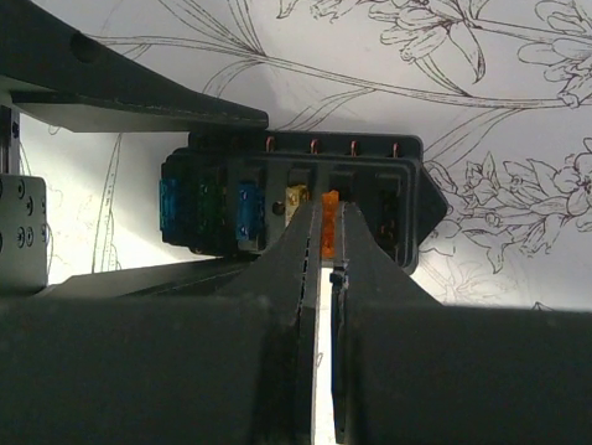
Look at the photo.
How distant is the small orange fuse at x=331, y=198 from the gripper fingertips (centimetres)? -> 0.9 cm
